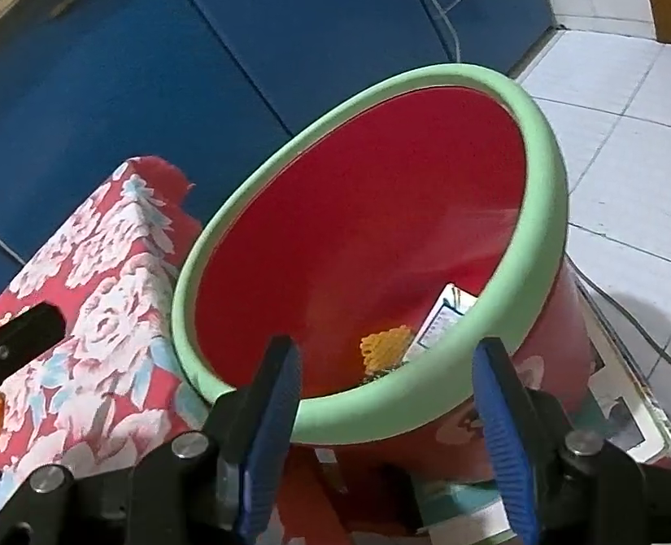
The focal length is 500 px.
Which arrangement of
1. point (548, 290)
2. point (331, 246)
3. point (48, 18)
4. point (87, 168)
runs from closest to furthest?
point (548, 290)
point (331, 246)
point (48, 18)
point (87, 168)

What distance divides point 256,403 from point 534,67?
1231 mm

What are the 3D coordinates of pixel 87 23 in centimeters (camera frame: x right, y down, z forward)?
(-36.3, -33.7, 58.3)

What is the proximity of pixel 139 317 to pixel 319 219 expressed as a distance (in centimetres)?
16.5

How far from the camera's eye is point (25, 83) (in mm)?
569

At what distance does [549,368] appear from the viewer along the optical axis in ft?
0.886

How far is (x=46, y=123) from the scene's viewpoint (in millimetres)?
611

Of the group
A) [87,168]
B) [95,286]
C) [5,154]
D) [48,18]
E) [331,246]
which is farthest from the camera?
[87,168]

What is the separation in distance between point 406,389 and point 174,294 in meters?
0.182

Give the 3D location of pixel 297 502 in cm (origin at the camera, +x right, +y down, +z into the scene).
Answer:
(-2.3, 12.5, 25.1)

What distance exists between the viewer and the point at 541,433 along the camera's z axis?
80 mm

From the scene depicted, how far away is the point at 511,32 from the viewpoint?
1.025 metres

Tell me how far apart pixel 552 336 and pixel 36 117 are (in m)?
0.694

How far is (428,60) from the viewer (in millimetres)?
930

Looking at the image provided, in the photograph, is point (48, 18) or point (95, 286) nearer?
point (95, 286)

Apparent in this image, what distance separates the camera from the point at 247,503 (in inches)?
2.90

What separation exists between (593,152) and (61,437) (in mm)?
954

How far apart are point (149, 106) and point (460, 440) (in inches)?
25.33

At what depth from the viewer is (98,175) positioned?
0.685 m

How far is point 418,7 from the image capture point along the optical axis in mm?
867

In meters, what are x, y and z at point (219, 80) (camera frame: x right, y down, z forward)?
(-0.188, -0.295, 0.729)

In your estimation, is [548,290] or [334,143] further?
[334,143]

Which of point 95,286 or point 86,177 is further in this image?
point 86,177
